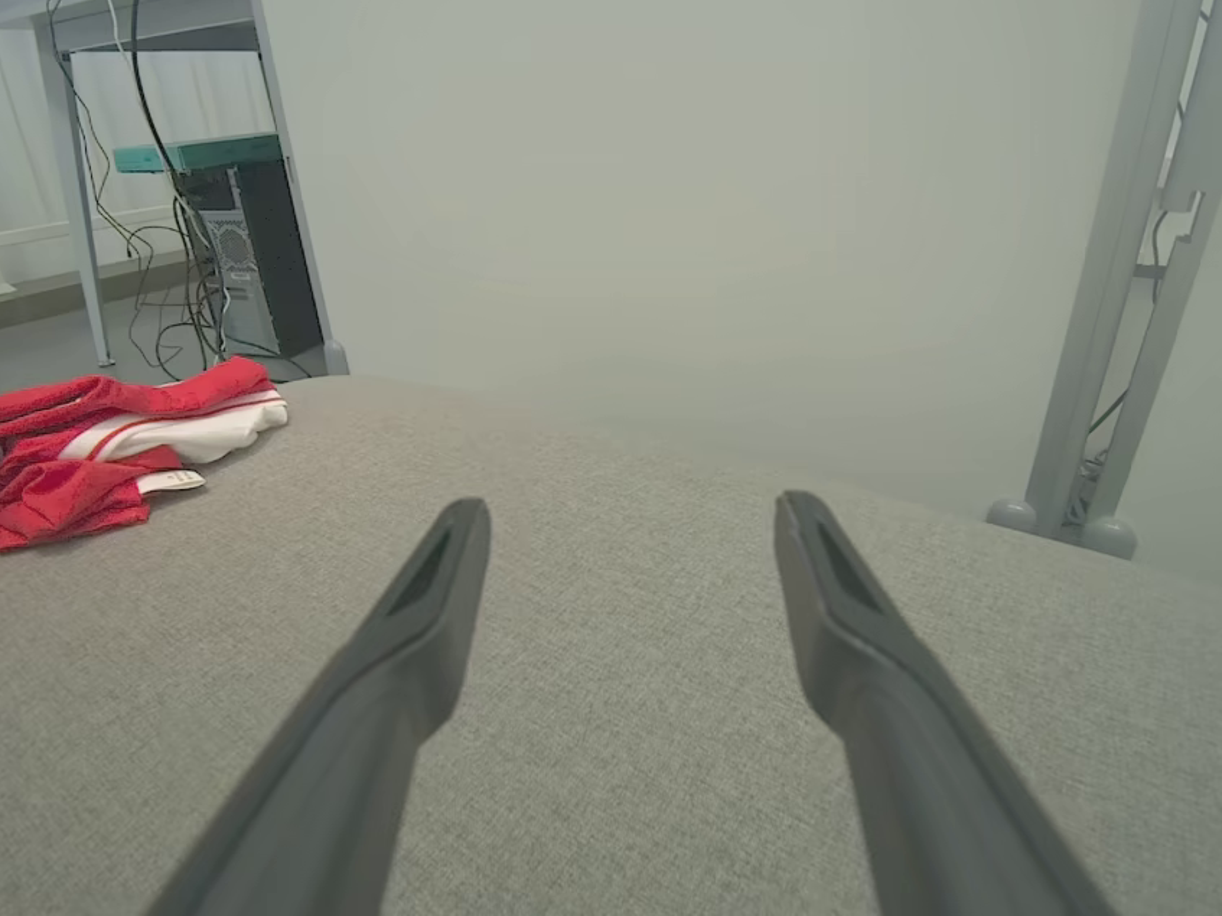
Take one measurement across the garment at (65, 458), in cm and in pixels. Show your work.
Actual size ≈ 7.9 cm
Edges: (46, 386), (85, 533)
Size in the image = sqrt((85 - 46)^2 + (533 - 386)^2) = 152 px
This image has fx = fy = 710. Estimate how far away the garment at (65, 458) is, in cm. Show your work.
Depth = focal length * actual size / size in the image = 710 * 7.9 / 152 = 36.9 cm
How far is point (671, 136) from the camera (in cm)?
67.2
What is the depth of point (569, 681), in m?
0.250
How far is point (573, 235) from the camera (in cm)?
77.8
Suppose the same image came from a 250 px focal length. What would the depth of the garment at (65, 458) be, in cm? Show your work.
Depth = focal length * actual size / size in the image = 250 * 7.9 / 152 = 13.0 cm
